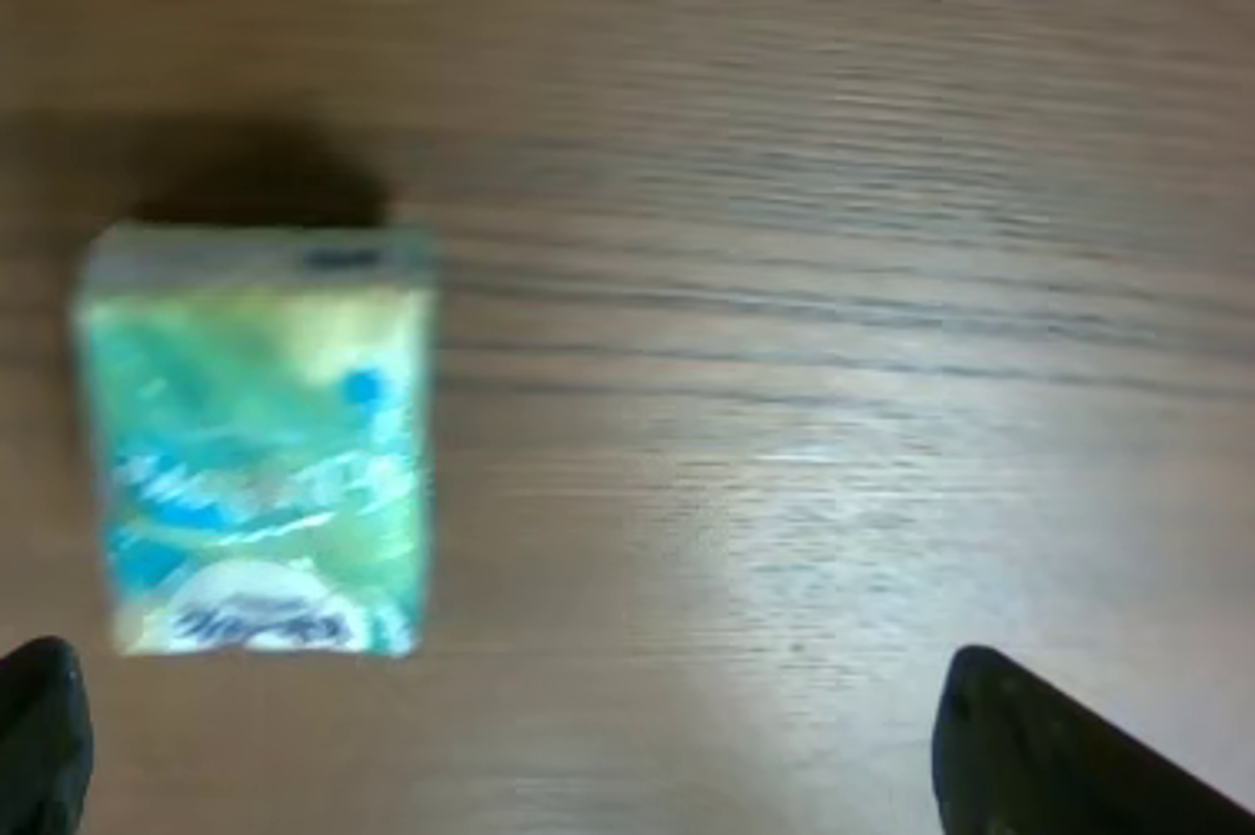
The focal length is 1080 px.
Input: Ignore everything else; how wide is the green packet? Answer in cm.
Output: Maybe 5.0 centimeters.
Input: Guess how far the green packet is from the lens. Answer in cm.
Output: Maybe 15.5 centimeters.
